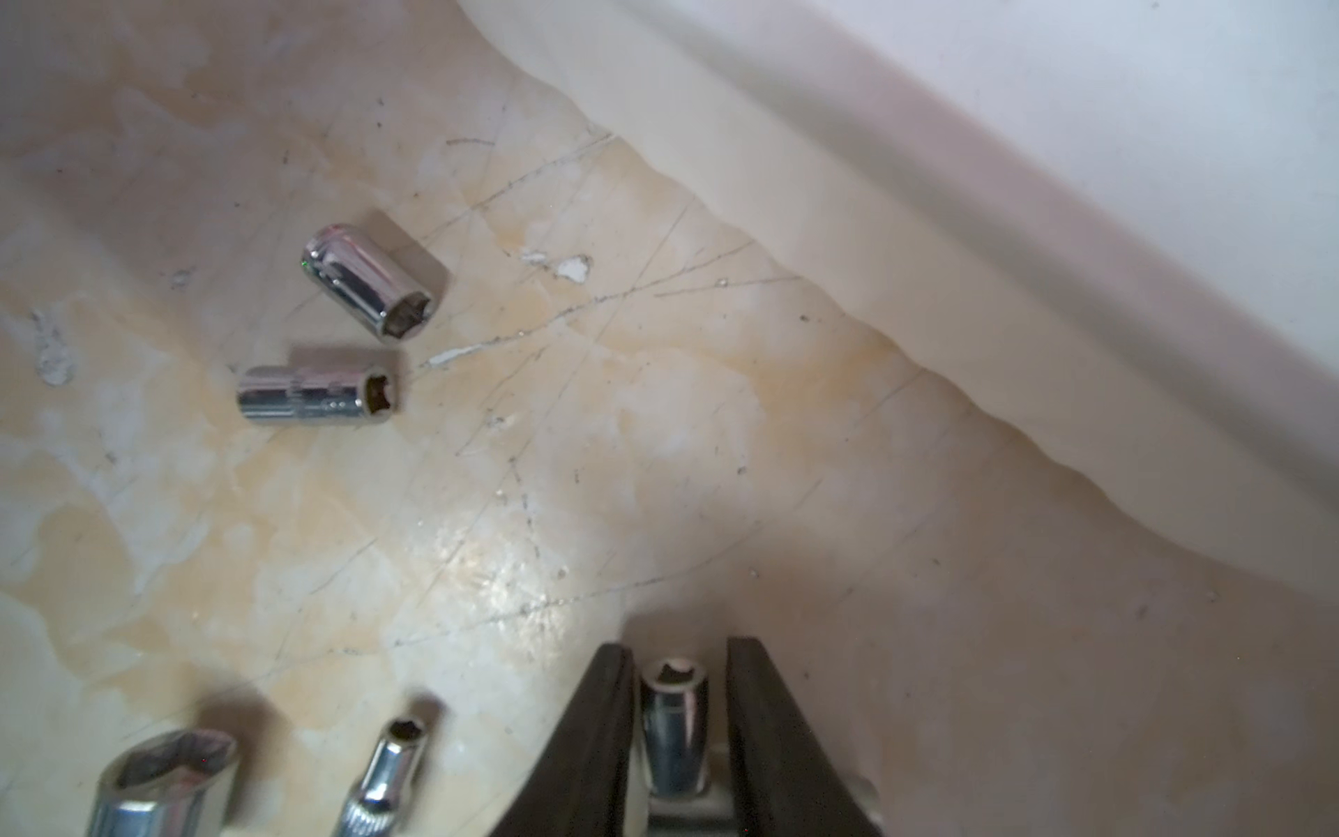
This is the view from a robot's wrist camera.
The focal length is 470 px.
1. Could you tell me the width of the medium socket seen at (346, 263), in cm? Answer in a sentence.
A gripper closing on the medium socket seen at (346, 263) needs an opening of about 1.3 cm.
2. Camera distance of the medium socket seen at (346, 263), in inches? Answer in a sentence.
From the viewpoint of this photo, the medium socket seen at (346, 263) is 3.7 in away.
